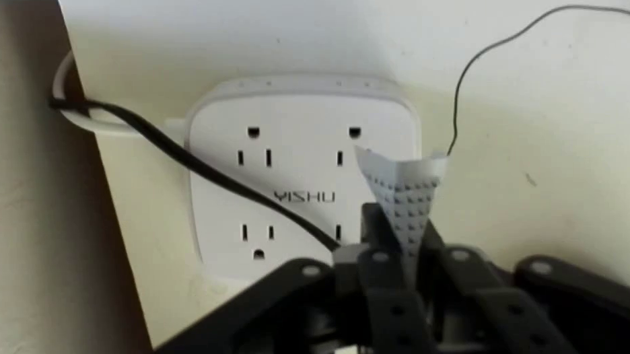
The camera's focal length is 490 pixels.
I need the depth offset of the point at (331, 159) relative to the point at (223, 314), please. Write numbers in words.
Five inches.
If I'm looking through this camera, how far away is the point at (532, 42)? Write numbers in words.
Ten inches.
the depth at the point at (68, 200)? Write numbers in words.
Twelve inches.
Please tell me the depth of the point at (30, 215) as seen from the camera. Write numbers in words.
Ten inches.
Which is nearest the camera out of the point at (238, 307) and the point at (336, 9)?
The point at (238, 307).
What's the distance between the point at (30, 215) and the point at (238, 307)? Write numbers in words.
Eight inches.
